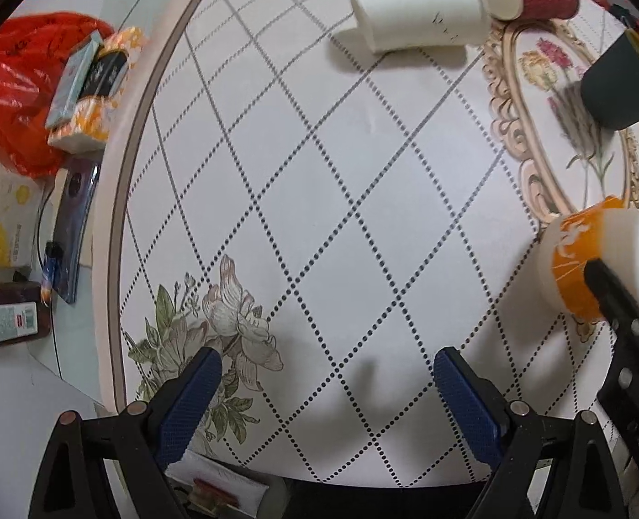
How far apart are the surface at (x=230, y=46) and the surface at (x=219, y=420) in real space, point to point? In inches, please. 13.3 in
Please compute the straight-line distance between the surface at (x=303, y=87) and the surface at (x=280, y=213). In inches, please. 4.1 in
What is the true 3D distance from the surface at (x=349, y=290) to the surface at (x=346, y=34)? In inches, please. 8.5 in
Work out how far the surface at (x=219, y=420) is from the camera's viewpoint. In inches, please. 7.6 in
